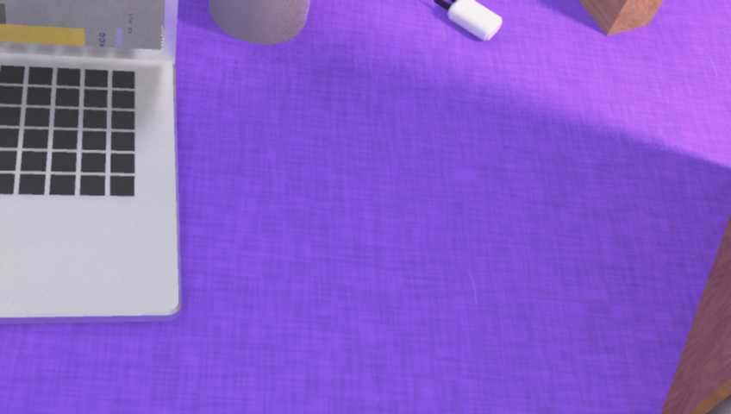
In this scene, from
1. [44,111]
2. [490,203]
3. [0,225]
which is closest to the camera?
[0,225]

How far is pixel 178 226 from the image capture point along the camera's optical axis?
0.629 metres

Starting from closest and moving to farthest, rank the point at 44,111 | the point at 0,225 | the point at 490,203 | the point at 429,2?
1. the point at 0,225
2. the point at 44,111
3. the point at 490,203
4. the point at 429,2

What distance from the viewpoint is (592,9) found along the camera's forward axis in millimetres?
859

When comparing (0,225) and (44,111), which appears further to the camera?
(44,111)

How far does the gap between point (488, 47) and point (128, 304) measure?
1.271ft

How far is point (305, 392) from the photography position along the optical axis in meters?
0.592

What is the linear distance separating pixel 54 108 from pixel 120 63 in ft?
0.206

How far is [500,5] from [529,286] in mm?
290

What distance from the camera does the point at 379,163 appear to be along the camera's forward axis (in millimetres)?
711

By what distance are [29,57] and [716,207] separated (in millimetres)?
537

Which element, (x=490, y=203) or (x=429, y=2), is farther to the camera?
(x=429, y=2)

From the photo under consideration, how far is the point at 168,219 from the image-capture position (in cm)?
62.9

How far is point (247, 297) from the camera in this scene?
0.621 meters

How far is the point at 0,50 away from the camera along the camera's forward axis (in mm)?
678

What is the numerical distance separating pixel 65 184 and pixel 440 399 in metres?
0.282

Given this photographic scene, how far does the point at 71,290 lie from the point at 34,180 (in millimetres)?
86

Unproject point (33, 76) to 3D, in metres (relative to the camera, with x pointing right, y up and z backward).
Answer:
(-0.234, 0.092, -0.672)

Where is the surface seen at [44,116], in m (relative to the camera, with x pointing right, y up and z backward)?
(-0.220, 0.062, -0.654)

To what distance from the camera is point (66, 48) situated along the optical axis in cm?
68.7

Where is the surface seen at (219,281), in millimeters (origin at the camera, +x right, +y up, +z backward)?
(-96, -49, -624)

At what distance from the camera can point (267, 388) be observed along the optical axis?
588 mm
